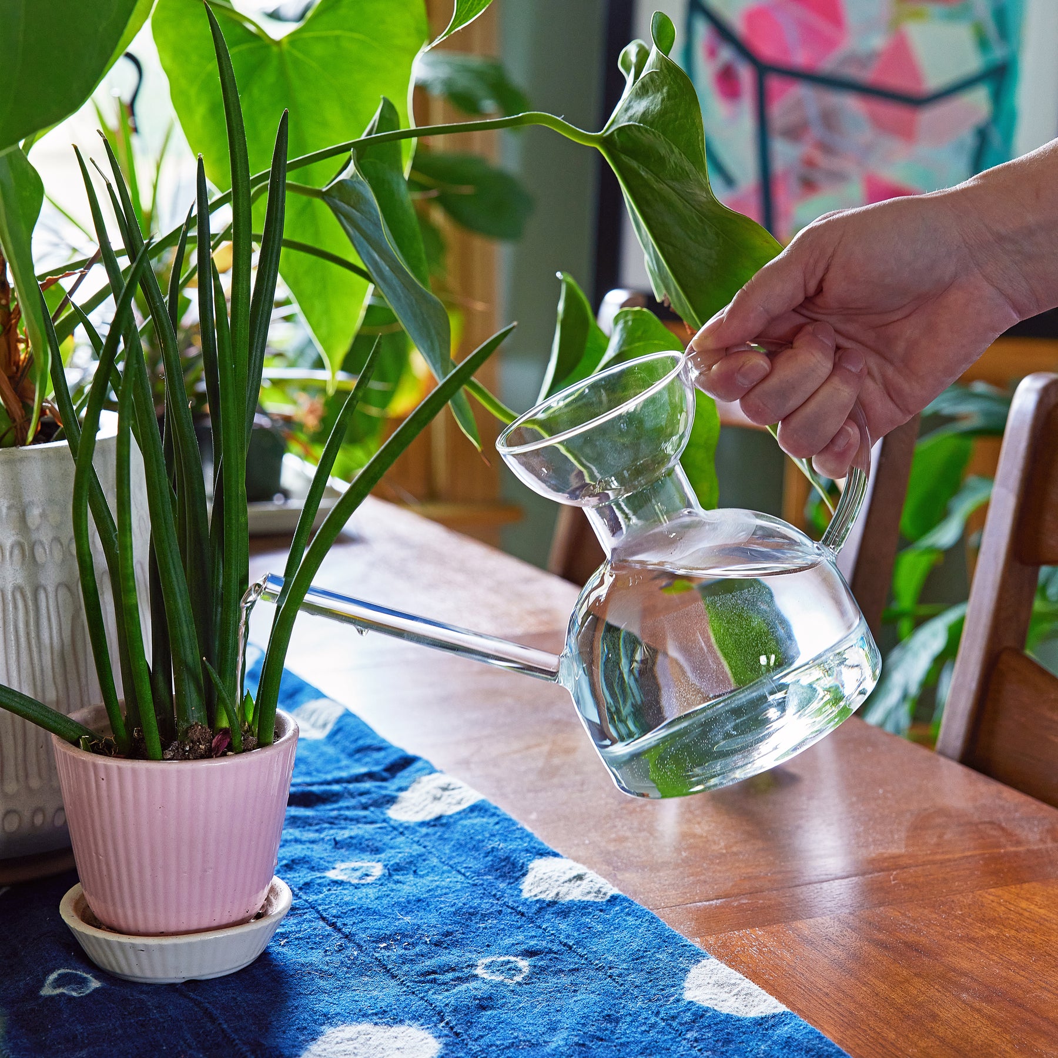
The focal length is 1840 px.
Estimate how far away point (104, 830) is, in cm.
71.5
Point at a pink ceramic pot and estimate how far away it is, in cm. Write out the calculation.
Pixel: (174, 831)
Endpoints: (71, 840), (280, 823)
Size in the image = sqrt((280 - 71)^2 + (840 - 823)^2) = 210 px
Actual size ≈ 8.2 cm
Depth = focal length * actual size / size in the image = 1840 * 8.2 / 210 = 71.8 cm
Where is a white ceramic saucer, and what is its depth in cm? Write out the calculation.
Pixel: (178, 946)
Endpoints: (83, 946), (271, 937)
Size in the image = sqrt((271 - 83)^2 + (946 - 937)^2) = 188 px
Actual size ≈ 7.5 cm
Depth = focal length * actual size / size in the image = 1840 * 7.5 / 188 = 73.4 cm
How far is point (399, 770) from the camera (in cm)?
97.8
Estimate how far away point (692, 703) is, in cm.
71.5
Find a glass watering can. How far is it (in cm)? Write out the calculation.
Pixel: (671, 598)
Endpoints: (502, 437), (823, 733)
Size in the image = sqrt((823 - 502)^2 + (733 - 437)^2) = 437 px
Actual size ≈ 17.4 cm
Depth = focal length * actual size / size in the image = 1840 * 17.4 / 437 = 73.3 cm
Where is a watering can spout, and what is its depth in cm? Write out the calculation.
Pixel: (412, 629)
Endpoints: (250, 586), (556, 669)
Size in the image = sqrt((556 - 250)^2 + (669 - 586)^2) = 317 px
Actual size ≈ 13.1 cm
Depth = focal length * actual size / size in the image = 1840 * 13.1 / 317 = 76.0 cm
